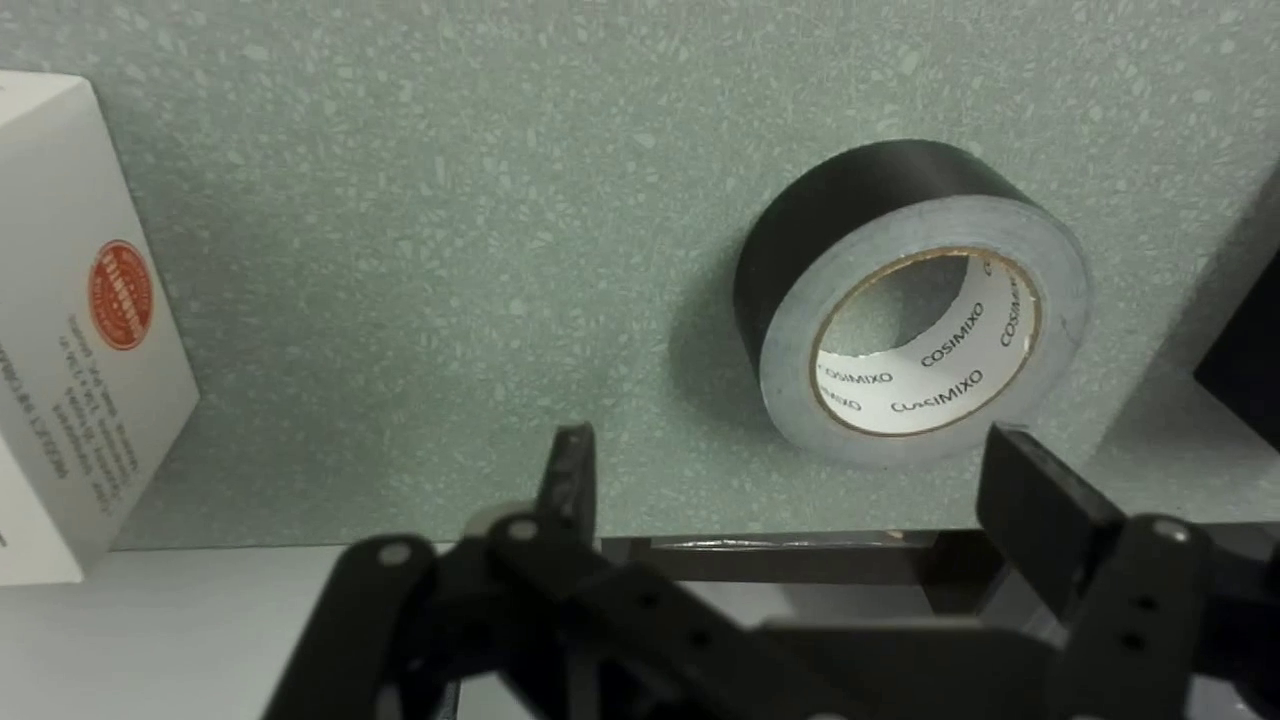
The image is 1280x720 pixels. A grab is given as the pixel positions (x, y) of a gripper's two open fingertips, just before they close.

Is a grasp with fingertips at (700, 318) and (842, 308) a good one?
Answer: Yes

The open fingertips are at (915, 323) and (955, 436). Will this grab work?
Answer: Yes

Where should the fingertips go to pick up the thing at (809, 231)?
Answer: [[701, 334], [843, 313]]

